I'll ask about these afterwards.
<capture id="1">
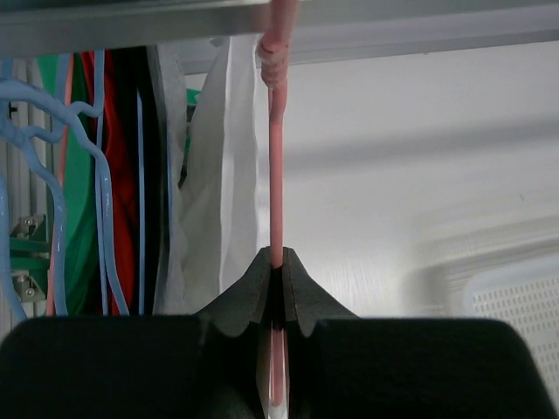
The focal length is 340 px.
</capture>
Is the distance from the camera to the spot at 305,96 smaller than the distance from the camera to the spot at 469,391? no
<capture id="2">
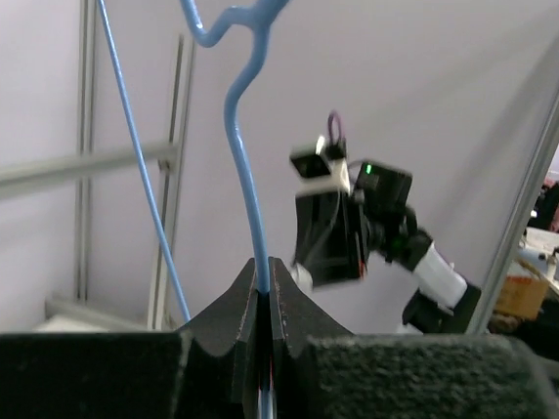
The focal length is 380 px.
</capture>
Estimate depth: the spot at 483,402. 3.0 centimeters
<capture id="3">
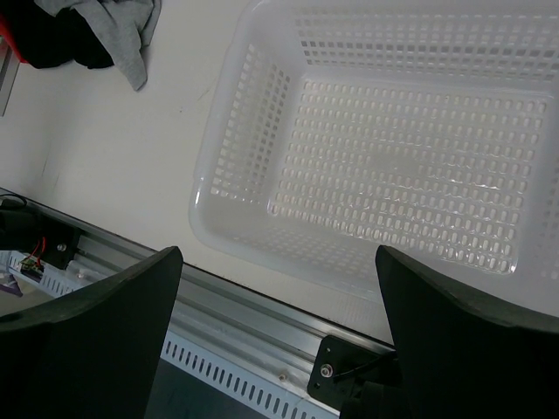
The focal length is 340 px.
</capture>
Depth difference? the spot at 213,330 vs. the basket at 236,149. 6.5 centimeters
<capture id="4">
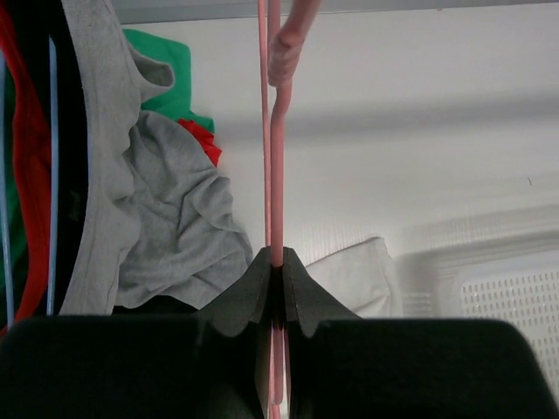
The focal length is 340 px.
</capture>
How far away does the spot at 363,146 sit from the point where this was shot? 51.7 centimeters
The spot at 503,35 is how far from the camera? 54.6 centimeters
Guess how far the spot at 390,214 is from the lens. 51.3 centimeters
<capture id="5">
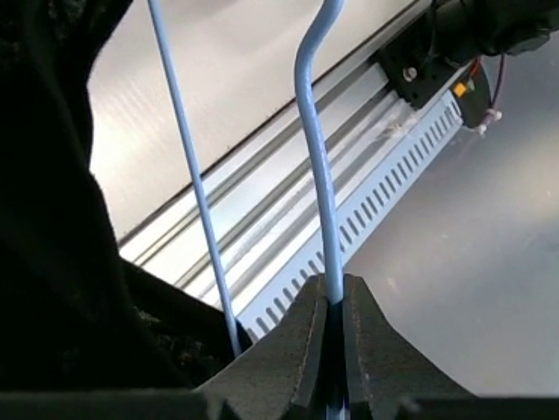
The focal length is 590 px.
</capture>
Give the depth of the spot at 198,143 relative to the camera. 42.6 centimeters
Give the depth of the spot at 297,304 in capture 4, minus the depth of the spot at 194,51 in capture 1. -48.5 centimeters
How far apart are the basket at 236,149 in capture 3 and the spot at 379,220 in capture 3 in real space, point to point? 17.4 centimeters
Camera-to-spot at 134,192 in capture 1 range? 29.1 centimeters
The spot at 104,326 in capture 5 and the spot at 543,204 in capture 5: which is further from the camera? the spot at 543,204 in capture 5
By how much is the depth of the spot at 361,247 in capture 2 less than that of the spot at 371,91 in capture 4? 10.6 centimeters
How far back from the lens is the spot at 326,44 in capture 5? 51.3 centimeters
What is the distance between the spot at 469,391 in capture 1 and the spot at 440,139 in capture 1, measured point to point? 64.1 centimeters
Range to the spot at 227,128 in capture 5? 44.1 centimeters
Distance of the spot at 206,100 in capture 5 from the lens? 43.4 centimeters
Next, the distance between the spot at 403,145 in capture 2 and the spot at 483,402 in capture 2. 83.5 centimeters
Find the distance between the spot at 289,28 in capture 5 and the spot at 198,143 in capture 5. 13.7 centimeters
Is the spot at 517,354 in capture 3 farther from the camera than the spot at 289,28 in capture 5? no
